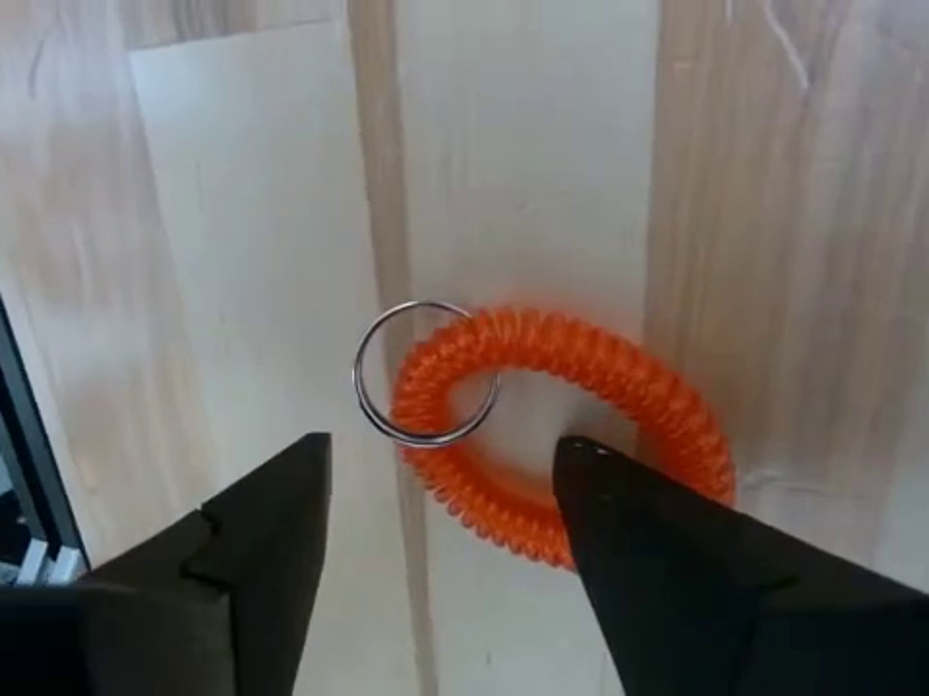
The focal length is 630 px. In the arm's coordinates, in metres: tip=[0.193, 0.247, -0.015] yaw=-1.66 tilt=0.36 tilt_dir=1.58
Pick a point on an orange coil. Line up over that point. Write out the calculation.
Orange coil: pixel (527, 339)
Going straight down, the gripper lands at: (448, 457)
Gap right in the image ≈ 0.014 m
Gap up in the image ≈ 0.028 m
Image right, in the arm's axes = (cos(yaw), sin(yaw)) = (cos(-1.66), sin(-1.66)) = (-0.089, -0.996)
Image up, in the arm's axes = (-sin(yaw), cos(yaw)) = (0.996, -0.089)
Move = gap right × image right + gap up × image up = 0.014 × (-0.089, -0.996) + 0.028 × (0.996, -0.089) = (0.027, -0.016) m
Target = tip + move = (0.193, 0.247) + (0.027, -0.016) = (0.220, 0.231) m
Distance to move = √(0.027² + (-0.016)²) = 0.031 m
Lined up to begin with (within 0.02 m)? 0.031 ≥ 0.02, so no
